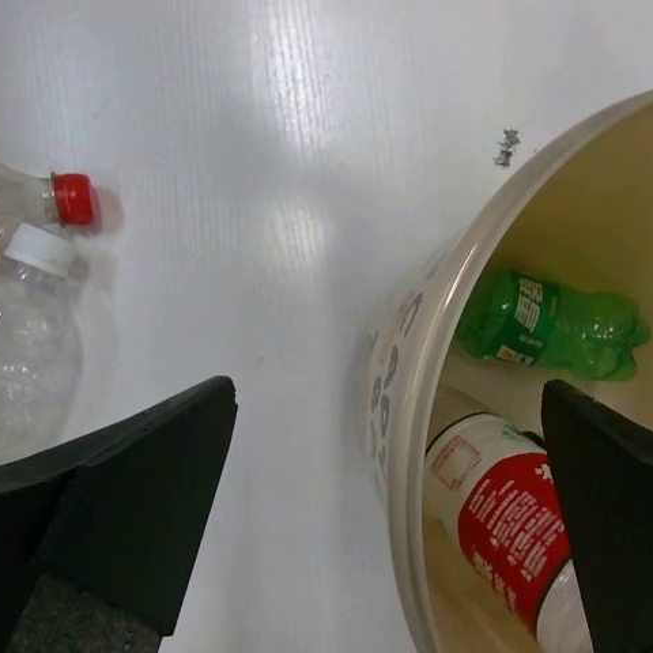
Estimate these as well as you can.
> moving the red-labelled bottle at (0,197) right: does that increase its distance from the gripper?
Nope
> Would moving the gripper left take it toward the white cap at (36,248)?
Yep
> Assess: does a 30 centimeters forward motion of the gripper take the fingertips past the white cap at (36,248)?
Yep
